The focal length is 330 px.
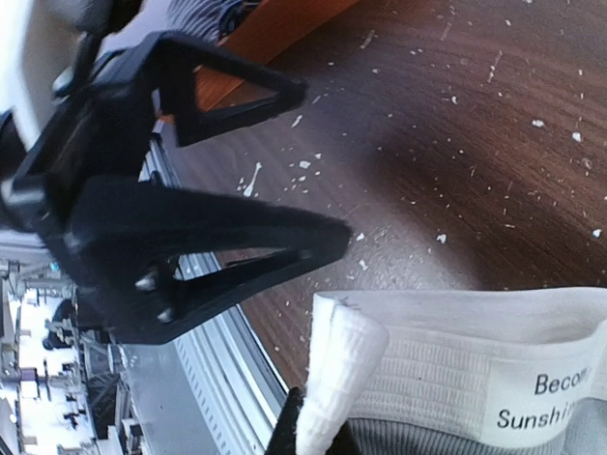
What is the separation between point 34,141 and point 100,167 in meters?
0.03

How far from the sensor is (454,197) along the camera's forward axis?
14.3cm

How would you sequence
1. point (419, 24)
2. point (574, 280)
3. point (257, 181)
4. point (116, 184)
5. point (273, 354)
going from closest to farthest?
point (116, 184)
point (574, 280)
point (419, 24)
point (273, 354)
point (257, 181)

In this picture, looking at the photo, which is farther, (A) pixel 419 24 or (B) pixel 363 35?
(B) pixel 363 35

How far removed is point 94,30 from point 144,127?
0.201 ft

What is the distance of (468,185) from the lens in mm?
138

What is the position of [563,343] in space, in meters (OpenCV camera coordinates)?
(0.075, 0.034, 0.070)

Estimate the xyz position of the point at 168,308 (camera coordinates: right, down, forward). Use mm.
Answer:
(-42, 25, 94)

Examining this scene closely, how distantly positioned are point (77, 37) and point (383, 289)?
18.0 centimetres

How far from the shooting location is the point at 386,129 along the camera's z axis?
176mm

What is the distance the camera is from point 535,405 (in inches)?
2.90

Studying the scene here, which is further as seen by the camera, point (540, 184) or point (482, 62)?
point (482, 62)

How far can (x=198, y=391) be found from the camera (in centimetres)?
33.0

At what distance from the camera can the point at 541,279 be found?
0.11 metres

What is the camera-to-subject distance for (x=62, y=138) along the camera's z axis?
8.4cm

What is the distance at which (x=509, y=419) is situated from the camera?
7.8 cm

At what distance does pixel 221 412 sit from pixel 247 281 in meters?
0.26

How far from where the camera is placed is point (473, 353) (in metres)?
0.09

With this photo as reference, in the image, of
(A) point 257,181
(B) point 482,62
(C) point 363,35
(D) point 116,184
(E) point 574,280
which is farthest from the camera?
(A) point 257,181

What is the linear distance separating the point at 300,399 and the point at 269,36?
0.26m

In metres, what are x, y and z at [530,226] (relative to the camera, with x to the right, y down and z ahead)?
(0.094, 0.000, 0.115)

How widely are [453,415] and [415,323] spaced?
0.121ft

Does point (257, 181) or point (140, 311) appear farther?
point (257, 181)
